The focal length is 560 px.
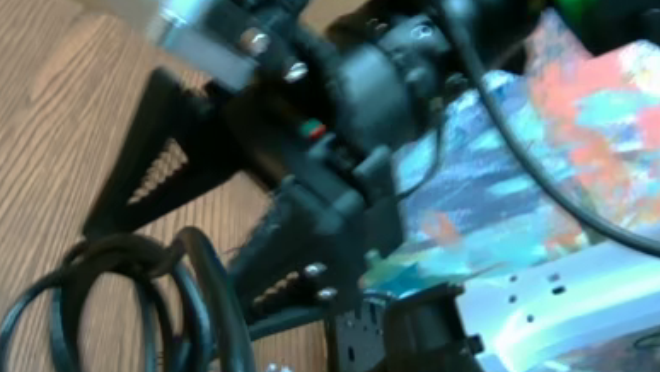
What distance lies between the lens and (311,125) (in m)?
0.192

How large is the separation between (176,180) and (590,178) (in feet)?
3.358

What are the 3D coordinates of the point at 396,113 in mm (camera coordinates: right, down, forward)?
(23, -26, 209)

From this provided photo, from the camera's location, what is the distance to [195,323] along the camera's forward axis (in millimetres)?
177

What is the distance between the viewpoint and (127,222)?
0.739 ft

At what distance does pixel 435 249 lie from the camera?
1.221 meters

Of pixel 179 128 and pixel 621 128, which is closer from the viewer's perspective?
pixel 179 128

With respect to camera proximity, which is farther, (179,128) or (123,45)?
(123,45)

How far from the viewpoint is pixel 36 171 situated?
1.730ft

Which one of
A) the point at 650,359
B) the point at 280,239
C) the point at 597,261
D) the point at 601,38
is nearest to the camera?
the point at 280,239

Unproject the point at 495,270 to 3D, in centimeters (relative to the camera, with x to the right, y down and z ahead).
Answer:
(35.9, 18.8, 127.2)

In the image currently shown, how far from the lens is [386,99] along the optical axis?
0.673ft

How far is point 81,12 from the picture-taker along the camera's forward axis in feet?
2.510

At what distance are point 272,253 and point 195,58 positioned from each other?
0.209ft

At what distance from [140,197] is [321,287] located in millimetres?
88

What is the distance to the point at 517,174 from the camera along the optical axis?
1080 millimetres

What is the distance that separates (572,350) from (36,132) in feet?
1.755

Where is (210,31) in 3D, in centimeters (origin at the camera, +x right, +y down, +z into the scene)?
(-3.3, -4.2, 14.9)

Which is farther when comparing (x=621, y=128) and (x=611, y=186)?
(x=611, y=186)

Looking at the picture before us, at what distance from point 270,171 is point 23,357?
1.081 ft

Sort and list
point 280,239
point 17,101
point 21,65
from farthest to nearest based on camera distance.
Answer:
point 21,65 > point 17,101 > point 280,239

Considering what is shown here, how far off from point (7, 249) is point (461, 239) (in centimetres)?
92.9

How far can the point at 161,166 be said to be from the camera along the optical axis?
0.236 meters
